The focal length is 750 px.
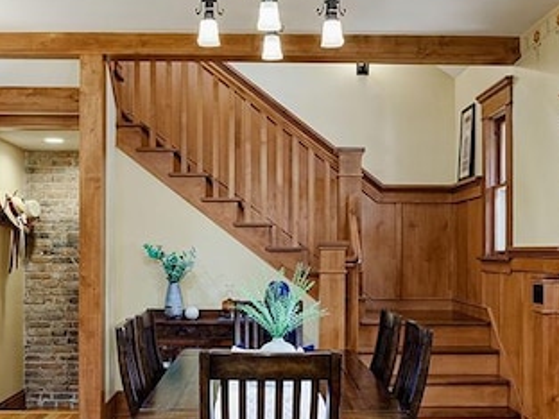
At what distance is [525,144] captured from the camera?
5265 mm

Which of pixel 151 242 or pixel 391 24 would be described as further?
pixel 151 242

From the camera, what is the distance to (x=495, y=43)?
17.7 feet

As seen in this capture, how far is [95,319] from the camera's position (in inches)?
204

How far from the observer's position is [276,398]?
6.80 feet

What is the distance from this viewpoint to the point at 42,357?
7523 mm

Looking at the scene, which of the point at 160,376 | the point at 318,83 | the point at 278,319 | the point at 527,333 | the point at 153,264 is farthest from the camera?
the point at 318,83

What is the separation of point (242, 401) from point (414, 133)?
18.5 ft

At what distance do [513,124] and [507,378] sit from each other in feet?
6.06

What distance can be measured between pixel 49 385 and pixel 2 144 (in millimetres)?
2458

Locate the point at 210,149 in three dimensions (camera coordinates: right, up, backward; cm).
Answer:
(-58, 49, -632)

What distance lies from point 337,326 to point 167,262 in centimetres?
147

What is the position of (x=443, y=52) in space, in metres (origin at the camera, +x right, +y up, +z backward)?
(1.14, 1.08, -5.34)

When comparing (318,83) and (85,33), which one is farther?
(318,83)

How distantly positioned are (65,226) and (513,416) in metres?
4.75

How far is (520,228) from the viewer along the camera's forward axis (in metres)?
5.30

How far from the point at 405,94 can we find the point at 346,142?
74cm

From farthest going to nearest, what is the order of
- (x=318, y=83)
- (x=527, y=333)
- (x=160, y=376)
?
(x=318, y=83), (x=527, y=333), (x=160, y=376)

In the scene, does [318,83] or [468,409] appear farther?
[318,83]

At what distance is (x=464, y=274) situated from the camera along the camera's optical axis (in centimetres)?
699

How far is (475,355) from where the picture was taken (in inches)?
217

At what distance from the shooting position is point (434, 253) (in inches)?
283

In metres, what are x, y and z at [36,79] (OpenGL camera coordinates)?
(-1.99, 1.05, -6.22)
